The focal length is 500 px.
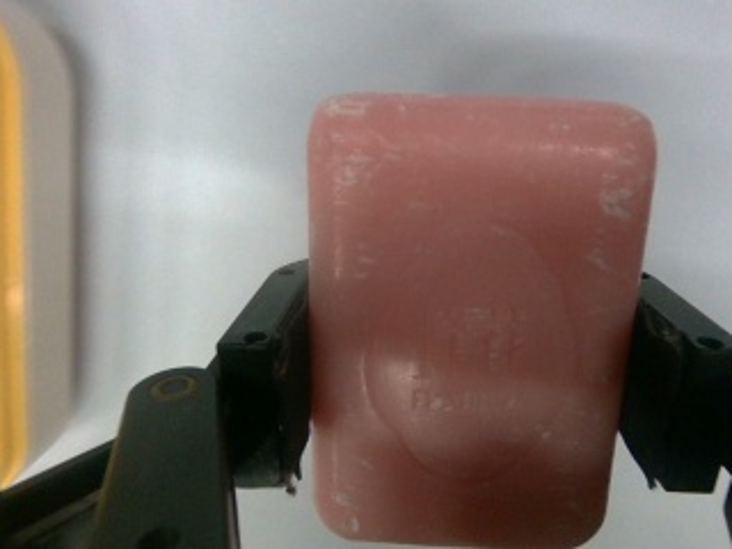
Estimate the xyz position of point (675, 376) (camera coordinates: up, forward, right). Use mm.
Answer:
(-13, 62, 41)

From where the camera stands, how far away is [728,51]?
0.129 meters

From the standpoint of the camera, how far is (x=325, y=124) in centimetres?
6.6

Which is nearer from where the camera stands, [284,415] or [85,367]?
[284,415]

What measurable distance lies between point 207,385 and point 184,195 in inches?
3.74

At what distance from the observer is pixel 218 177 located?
14.7cm

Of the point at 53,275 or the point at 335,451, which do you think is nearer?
the point at 335,451

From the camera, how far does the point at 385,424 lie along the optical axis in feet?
0.238

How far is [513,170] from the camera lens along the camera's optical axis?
6.2 cm

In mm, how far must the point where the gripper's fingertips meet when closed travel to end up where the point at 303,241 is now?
56

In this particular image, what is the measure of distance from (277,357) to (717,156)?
0.462ft

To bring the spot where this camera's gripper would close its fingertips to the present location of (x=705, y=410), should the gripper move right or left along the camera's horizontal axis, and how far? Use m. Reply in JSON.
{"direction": "right", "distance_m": 0.027}

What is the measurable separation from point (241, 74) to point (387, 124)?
0.092 metres

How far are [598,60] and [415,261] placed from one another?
105mm

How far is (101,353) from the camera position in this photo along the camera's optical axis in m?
0.164

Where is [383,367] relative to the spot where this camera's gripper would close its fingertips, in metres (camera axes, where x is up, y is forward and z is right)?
(-0.007, -0.041, -0.016)

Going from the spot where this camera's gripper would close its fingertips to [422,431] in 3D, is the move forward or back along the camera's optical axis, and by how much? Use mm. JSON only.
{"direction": "back", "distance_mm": 40}

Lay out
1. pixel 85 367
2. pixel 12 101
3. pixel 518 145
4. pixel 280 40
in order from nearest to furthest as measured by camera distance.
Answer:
pixel 518 145 < pixel 12 101 < pixel 280 40 < pixel 85 367

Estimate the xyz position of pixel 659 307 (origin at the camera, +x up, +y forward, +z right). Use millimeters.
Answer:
(-5, 72, 44)

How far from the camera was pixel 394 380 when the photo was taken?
7.1 cm

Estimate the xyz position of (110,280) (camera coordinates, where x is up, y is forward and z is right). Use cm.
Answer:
(-0.2, 15.8, -7.7)

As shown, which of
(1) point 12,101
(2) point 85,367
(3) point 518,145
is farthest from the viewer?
(2) point 85,367

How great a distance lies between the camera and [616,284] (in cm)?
6.5

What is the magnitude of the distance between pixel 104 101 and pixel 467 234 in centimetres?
12.5

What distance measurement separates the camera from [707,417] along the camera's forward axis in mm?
62

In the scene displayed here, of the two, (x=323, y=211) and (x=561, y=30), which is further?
(x=561, y=30)

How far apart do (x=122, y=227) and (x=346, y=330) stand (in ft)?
0.359
